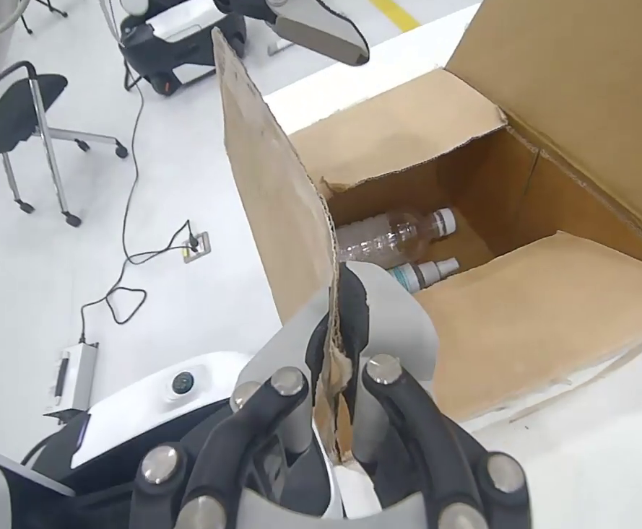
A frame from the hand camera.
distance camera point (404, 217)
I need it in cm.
~41.6 centimetres.
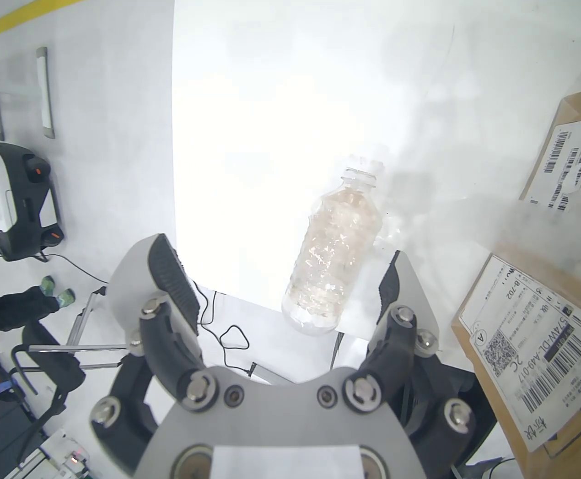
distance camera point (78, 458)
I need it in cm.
~267.9 centimetres.
